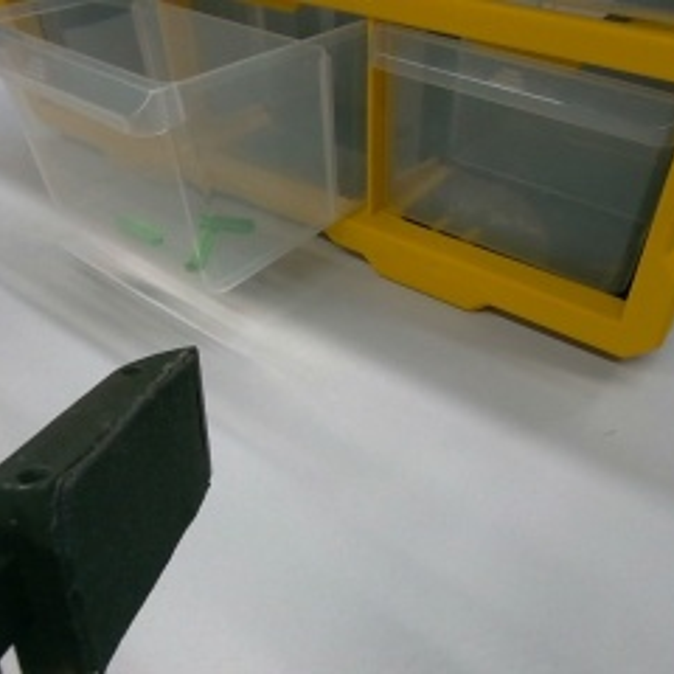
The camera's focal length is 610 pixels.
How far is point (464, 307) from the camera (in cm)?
26.3
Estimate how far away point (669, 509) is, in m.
0.191
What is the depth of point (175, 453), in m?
0.084
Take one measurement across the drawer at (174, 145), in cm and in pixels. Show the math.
Real size ~ 13.8 cm
Edges: (29, 142), (363, 149)
Size in the image = sqrt((363 - 29)**2 + (149 - 142)**2) = 334 px
